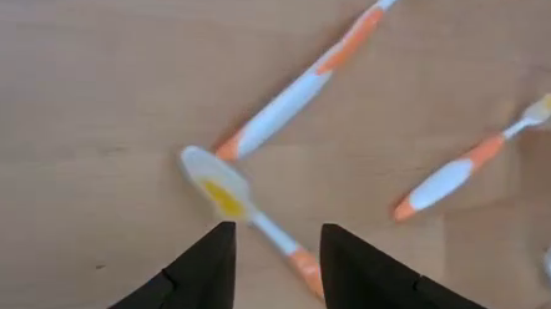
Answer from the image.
What's the depth of the spot at 539,29 in this frame? Measure in centimeters. Format: JSON Answer: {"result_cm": 33.0}
Tell me which of the spot at 340,5 and the spot at 46,261 is more distant from the lens. Format: JSON Answer: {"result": "spot at 340,5"}
Quick one: depth of the spot at 365,100? Measure in centimeters. Format: JSON Answer: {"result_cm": 20.7}
Give me the range from the camera to the spot at 506,143. Measure in centimeters. Format: JSON Answer: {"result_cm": 30.0}
Determine whether the spot at 525,26 is located at a distance greater than 23 centimeters from the camera. Format: JSON Answer: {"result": true}
